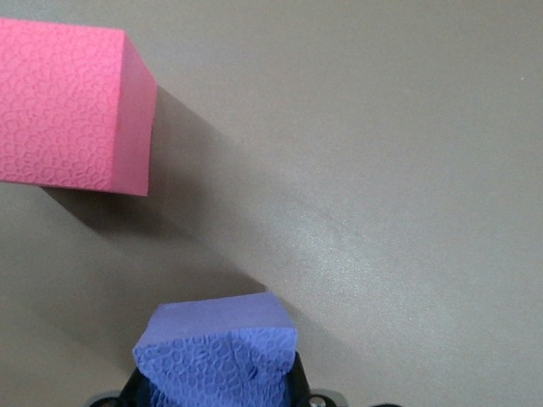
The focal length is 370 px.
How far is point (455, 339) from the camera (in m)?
0.20
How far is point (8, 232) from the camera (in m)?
0.20
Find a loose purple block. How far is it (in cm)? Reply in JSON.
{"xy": [215, 371], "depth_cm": 13.0}
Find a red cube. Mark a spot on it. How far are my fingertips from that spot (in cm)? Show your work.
Where the fingertips would meet: pixel (221, 368), depth ≈ 16.4 cm
Red cube: pixel (42, 107), depth ≈ 13.8 cm
Forward = object depth − fingertip depth = 13.8 − 16.4 = -2.6 cm
Right of the fingertips ≈ -6.5 cm
Down from the fingertips ≈ -10.6 cm
Distance = √(forward² + right² + down²) = √((-2.6)² + (-6.5)² + (-10.6)²) = 12.7 cm
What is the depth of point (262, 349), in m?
0.13
